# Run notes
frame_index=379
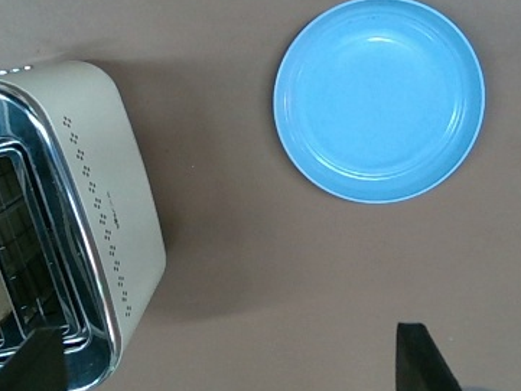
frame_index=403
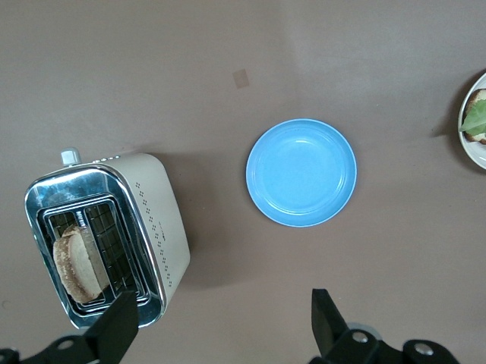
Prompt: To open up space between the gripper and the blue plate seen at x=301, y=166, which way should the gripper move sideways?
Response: left

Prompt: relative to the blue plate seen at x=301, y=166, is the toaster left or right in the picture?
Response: left

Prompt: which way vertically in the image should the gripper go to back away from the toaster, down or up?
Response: down

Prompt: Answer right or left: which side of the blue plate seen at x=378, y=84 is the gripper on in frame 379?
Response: left

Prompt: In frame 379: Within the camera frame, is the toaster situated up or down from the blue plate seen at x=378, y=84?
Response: down

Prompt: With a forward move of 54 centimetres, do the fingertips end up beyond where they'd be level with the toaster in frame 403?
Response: Yep.

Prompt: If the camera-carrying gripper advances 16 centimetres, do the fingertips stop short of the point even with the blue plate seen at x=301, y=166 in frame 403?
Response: Yep.

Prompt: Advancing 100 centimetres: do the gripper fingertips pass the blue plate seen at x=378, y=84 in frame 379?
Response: Yep.

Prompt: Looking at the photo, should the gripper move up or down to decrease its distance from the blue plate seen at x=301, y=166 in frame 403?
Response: up

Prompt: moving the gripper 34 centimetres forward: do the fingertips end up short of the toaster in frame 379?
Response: Nope.

